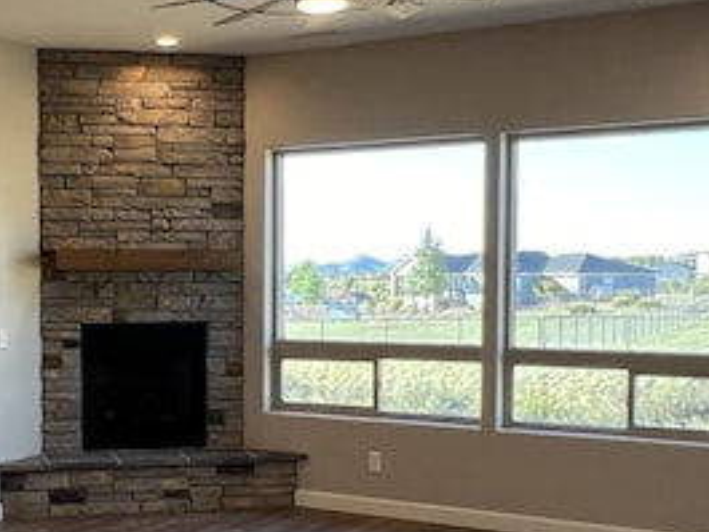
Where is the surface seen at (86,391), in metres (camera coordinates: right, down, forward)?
(-1.69, 0.79, 6.75)

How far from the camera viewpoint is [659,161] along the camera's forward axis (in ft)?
20.6

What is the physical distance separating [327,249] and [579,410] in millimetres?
1801

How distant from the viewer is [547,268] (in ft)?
21.4

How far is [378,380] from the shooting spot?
22.6 feet

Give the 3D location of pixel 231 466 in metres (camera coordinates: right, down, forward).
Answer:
(-0.76, 1.25, 6.74)

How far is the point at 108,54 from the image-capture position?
265 inches

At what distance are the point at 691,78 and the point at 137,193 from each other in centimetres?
314

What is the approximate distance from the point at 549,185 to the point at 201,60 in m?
2.25

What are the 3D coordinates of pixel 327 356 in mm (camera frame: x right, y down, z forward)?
(-178, 579, 6996)

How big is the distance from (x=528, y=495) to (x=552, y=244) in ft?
4.68

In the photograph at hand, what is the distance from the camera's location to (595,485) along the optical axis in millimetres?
6230

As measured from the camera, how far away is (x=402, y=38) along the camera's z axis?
667cm

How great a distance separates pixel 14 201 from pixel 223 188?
4.37ft

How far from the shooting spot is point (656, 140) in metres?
6.30

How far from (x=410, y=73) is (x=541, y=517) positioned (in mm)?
2659

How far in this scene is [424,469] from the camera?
6.64 metres

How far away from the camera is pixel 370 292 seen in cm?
692
